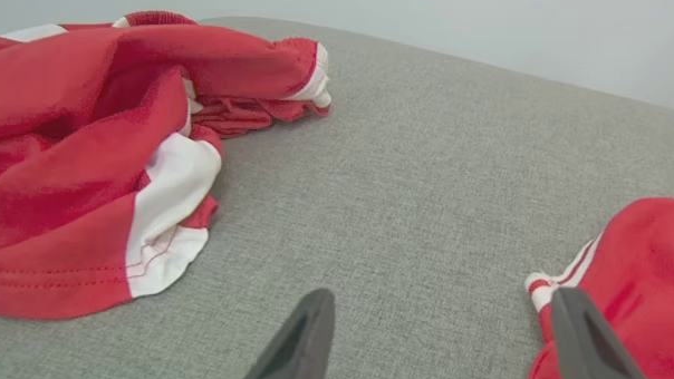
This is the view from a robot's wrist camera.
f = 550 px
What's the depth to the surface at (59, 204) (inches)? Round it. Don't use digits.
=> Nine inches.
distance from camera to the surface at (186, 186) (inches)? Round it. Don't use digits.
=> Nine inches.
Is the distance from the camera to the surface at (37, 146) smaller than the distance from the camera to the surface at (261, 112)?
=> Yes.
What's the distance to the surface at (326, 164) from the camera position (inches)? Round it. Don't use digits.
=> Eleven inches.
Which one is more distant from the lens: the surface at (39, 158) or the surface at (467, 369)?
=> The surface at (39, 158).
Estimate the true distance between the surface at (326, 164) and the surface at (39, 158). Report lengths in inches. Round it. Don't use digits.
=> Five inches.
